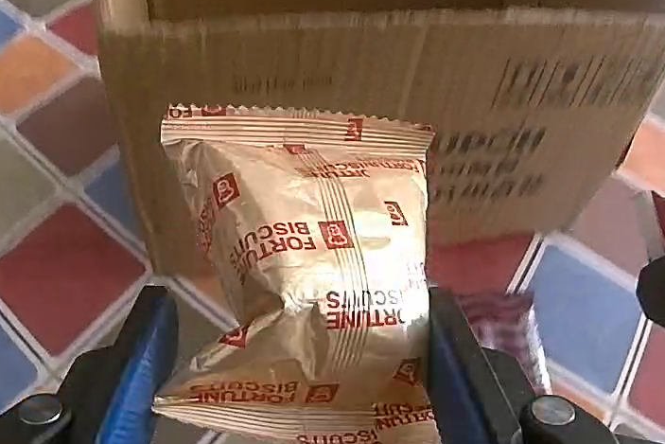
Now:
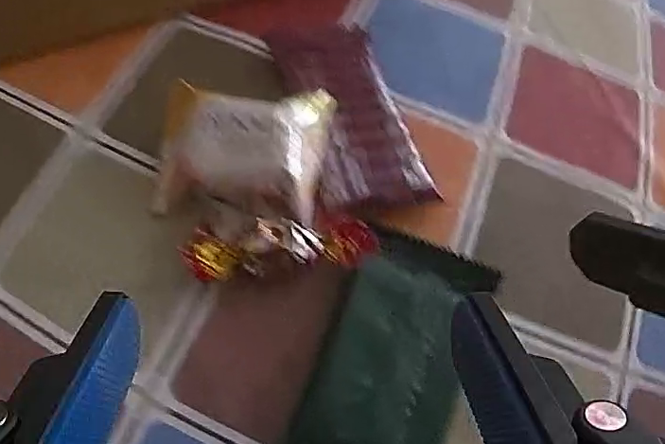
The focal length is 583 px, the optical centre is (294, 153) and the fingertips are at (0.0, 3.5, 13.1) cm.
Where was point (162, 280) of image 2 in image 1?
out of view
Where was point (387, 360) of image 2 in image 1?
out of view
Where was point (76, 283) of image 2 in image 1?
out of view
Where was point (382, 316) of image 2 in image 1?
out of view
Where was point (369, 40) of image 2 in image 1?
[534, 304]
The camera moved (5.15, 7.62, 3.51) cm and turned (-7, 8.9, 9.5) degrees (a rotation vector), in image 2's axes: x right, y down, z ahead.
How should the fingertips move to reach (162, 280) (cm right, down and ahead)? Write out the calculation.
Match in image 1: out of view, so can't triangulate
Depth ≈ 19.0 cm
Right of the camera ≈ -4.5 cm
Down from the camera ≈ 4.3 cm
Offset = (right, down, depth) - fingertips = (-4.5, 4.3, 19.0) - (0.0, 3.5, 13.1) = (-4.5, 0.8, 5.9) cm
Between the fingers? no
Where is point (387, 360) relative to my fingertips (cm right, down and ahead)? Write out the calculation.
Match in image 1: out of view, so can't triangulate
Depth ≈ 16.9 cm
Right of the camera ≈ 2.9 cm
Down from the camera ≈ 6.3 cm
Offset = (right, down, depth) - fingertips = (2.9, 6.3, 16.9) - (0.0, 3.5, 13.1) = (2.9, 2.8, 3.8) cm
Between the fingers? no
